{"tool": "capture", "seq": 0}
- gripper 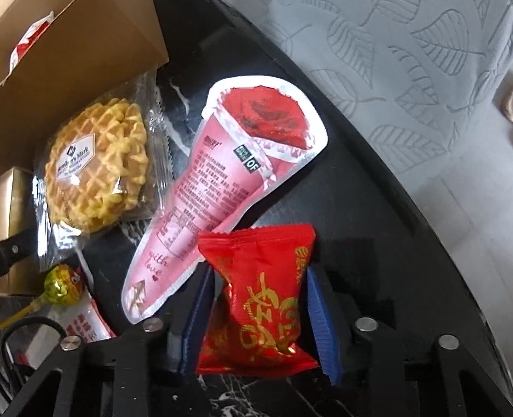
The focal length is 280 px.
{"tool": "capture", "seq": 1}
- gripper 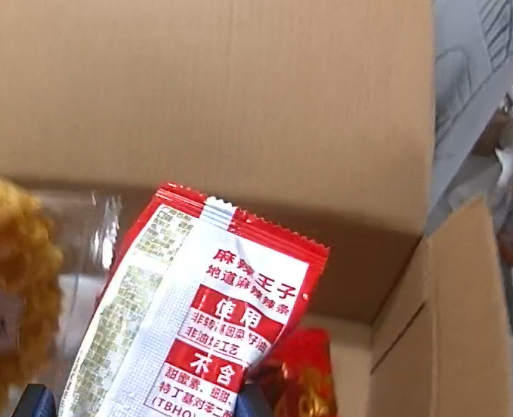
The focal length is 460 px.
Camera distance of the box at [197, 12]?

0.184 metres

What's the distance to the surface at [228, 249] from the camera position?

0.133 metres

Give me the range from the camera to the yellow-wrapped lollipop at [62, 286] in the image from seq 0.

0.141 metres

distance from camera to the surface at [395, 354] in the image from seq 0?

0.062 metres

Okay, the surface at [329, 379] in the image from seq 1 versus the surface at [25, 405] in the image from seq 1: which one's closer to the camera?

The surface at [25, 405] in the image from seq 1

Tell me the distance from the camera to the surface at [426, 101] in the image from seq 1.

0.179 metres

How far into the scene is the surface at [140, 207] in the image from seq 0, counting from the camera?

0.153 metres

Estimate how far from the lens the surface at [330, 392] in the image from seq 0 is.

0.114 metres

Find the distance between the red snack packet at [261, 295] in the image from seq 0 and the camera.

0.108 metres

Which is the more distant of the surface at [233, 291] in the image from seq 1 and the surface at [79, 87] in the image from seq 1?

The surface at [79, 87] in the image from seq 1

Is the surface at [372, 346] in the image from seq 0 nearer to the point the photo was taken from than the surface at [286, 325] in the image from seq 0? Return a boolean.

True

